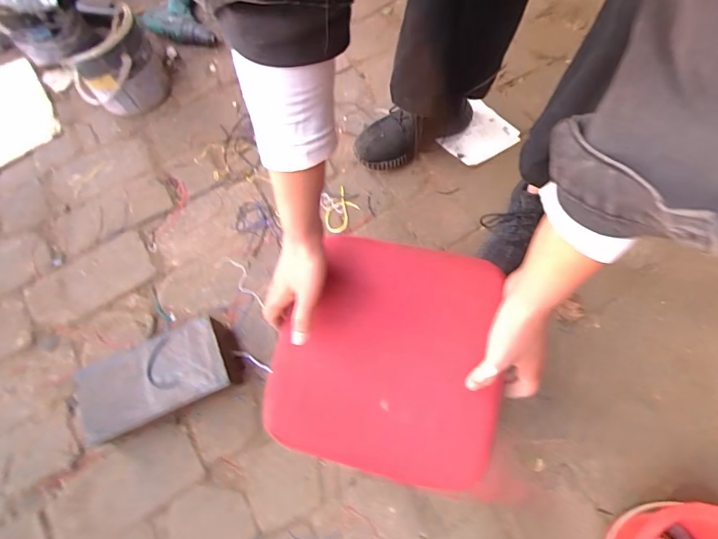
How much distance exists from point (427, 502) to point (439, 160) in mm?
597

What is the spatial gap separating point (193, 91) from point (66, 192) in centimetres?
34.4

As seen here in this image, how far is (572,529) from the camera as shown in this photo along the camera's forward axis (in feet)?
1.839

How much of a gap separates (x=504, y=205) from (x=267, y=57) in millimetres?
591

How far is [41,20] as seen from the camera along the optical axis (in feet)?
2.930

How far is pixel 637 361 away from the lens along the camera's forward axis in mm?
652

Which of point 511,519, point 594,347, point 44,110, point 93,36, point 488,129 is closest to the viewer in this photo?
point 511,519

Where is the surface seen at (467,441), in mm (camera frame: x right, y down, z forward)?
(113, 178, 420)

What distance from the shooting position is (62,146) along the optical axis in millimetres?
826

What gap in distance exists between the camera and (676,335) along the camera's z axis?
26.33 inches

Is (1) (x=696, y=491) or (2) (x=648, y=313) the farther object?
(2) (x=648, y=313)

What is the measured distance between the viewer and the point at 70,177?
2.613 ft

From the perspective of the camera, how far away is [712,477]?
58.0 centimetres

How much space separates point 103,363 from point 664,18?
73.6 cm

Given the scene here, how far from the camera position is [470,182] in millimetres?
785

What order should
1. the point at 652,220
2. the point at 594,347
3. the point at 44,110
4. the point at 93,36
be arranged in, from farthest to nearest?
the point at 44,110 > the point at 93,36 > the point at 594,347 > the point at 652,220

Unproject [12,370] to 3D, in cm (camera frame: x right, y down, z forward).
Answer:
(-54.7, 15.9, 63.7)

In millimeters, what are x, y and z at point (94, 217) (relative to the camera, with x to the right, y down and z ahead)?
(-498, -98, 760)

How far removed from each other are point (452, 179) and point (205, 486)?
66.8cm

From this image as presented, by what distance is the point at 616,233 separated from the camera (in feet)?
0.896

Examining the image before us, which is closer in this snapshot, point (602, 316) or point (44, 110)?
point (602, 316)

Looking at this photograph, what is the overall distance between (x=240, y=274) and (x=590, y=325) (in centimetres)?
60.7

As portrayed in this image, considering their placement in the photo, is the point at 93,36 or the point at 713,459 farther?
the point at 93,36
